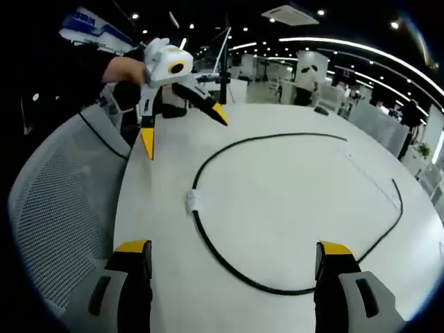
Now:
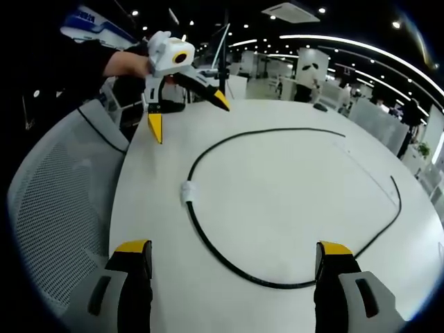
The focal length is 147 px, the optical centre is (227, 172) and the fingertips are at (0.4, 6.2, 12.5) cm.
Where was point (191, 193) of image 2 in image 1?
[197, 202]
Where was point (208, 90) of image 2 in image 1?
[206, 102]
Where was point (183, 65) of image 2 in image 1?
[180, 75]
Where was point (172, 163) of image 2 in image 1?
[176, 170]
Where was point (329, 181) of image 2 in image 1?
[331, 186]
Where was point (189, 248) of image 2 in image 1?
[194, 255]
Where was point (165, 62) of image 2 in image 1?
[161, 72]
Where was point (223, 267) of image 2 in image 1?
[228, 273]
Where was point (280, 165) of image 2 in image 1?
[283, 171]
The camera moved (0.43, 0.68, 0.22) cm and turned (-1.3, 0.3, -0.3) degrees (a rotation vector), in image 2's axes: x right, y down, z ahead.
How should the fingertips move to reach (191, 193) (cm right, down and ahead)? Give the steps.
Same point in image 1: (197, 202)
Lens distortion: small
With the camera's turn undone = (197, 202) rotated by (1.3, -0.3, 0.3) degrees = (196, 198)
Shift in x = 196 - 191 = 5 px, too small to triangulate
Depth by eye: about 20.4 cm
Right of the camera: about -5.1 cm
Down from the camera: about 3.1 cm
From the fingertips = (right, down, depth) - fingertips = (-5.1, 3.1, 20.4) - (0.4, 6.2, 12.5) = (-5.5, -3.1, 7.9) cm
Between the fingers? no
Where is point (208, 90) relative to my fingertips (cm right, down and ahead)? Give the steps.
Same point in image 1: (206, 102)
Lens distortion: too large to triangulate
Depth by eye: about 26.0 cm
Right of the camera: about -3.8 cm
Down from the camera: about -16.3 cm
From the fingertips = (right, down, depth) - fingertips = (-3.8, -16.3, 26.0) - (0.4, 6.2, 12.5) = (-4.2, -22.5, 13.5) cm
Between the fingers? no
